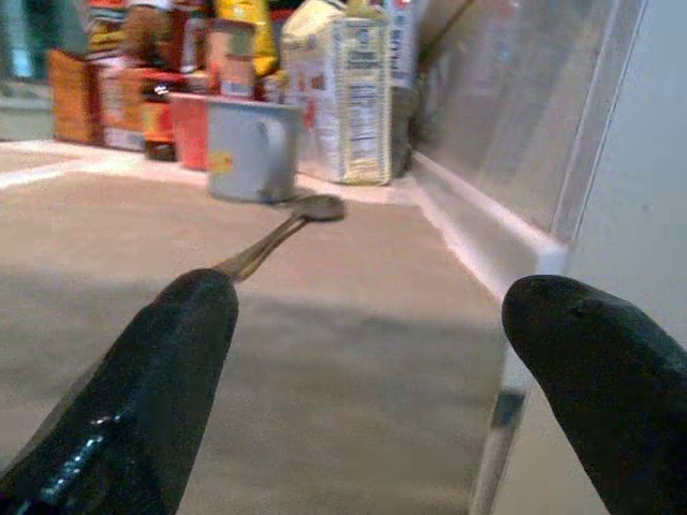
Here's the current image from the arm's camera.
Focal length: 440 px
Input: i need the depth for the milk carton at column 361, row 97
Output: The milk carton at column 361, row 97 lies at roughly 48.6 cm from the camera.
Input: Can you tell how far the spot at pixel column 179, row 202 is from the camera?
Output: The picture puts the spot at pixel column 179, row 202 at a depth of 34.8 cm.
Input: Which is nearer to us in this shot, the spot at pixel column 467, row 437 or the spot at pixel column 651, row 88?
Output: Of the spot at pixel column 467, row 437 and the spot at pixel column 651, row 88, nearest the camera position is the spot at pixel column 651, row 88.
Input: Who is nearer to the camera, the spot at pixel column 103, row 373 or the spot at pixel column 291, row 135?
Output: Comparing the spot at pixel column 103, row 373 and the spot at pixel column 291, row 135, the smaller distance from the camera belongs to the spot at pixel column 103, row 373.
Input: I need to know which of the spot at pixel column 96, row 59 and the spot at pixel column 125, row 199 is farther from the camera.
Output: Out of the spot at pixel column 96, row 59 and the spot at pixel column 125, row 199, the one further from the camera is the spot at pixel column 96, row 59.
